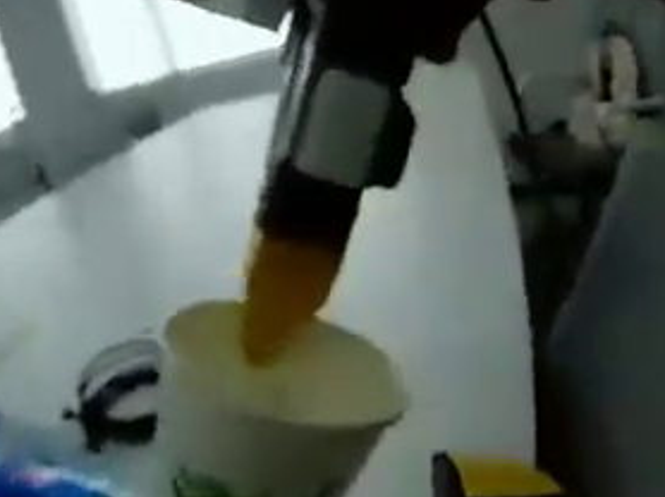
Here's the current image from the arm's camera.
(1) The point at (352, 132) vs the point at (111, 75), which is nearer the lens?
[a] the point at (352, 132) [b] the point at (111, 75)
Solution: [a] the point at (352, 132)
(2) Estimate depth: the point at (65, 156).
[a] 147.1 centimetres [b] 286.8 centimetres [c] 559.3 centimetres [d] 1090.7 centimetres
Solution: [a] 147.1 centimetres
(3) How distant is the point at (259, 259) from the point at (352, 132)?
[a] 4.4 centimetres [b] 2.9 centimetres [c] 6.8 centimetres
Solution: [a] 4.4 centimetres
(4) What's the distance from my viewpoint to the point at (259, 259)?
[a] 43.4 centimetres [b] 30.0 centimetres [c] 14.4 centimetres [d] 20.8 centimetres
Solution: [c] 14.4 centimetres
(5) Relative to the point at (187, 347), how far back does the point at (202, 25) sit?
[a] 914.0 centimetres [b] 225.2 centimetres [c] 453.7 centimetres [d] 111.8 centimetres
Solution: [b] 225.2 centimetres
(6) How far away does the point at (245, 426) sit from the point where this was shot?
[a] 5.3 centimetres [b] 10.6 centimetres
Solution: [b] 10.6 centimetres
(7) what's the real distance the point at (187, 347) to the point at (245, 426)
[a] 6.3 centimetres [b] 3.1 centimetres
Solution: [b] 3.1 centimetres
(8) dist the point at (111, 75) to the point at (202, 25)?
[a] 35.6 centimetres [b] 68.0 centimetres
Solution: [b] 68.0 centimetres
